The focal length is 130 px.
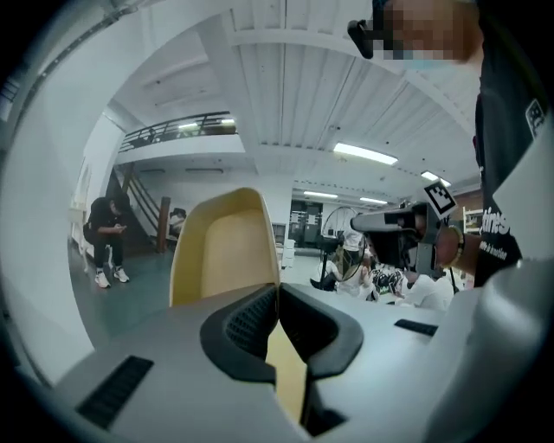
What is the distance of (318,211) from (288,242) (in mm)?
1964

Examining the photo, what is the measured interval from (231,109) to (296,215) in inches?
162.18

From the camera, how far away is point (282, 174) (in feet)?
13.60

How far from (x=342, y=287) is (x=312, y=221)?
3484 mm

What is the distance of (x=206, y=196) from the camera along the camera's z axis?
3.90 m

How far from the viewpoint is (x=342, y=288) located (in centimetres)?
180.8

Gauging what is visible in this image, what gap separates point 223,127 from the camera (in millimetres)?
2974

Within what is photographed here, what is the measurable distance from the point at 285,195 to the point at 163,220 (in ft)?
11.41

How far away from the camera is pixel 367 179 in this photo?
12.287 feet

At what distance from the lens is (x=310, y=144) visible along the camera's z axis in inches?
104.59

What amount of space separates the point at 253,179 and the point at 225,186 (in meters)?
0.92

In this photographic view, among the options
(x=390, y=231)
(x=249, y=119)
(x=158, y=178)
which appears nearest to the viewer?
(x=390, y=231)

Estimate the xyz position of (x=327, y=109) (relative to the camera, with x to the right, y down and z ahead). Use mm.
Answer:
(804, -1746, 1627)

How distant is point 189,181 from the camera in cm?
386.0

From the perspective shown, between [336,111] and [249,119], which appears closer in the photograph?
[336,111]

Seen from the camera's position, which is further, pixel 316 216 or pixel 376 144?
pixel 316 216

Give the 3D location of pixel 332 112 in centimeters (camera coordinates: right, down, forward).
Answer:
(90.1, -173.4, 165.5)

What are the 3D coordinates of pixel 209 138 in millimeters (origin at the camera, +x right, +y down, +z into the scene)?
(-1661, -1998, 2716)

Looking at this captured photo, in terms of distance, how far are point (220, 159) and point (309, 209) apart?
3.72 m

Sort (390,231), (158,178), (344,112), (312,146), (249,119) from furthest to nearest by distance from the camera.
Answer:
(158,178)
(312,146)
(249,119)
(344,112)
(390,231)

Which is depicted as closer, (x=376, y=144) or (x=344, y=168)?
(x=376, y=144)

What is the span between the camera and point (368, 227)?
0.657 ft

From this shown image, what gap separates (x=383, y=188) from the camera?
162.82 inches
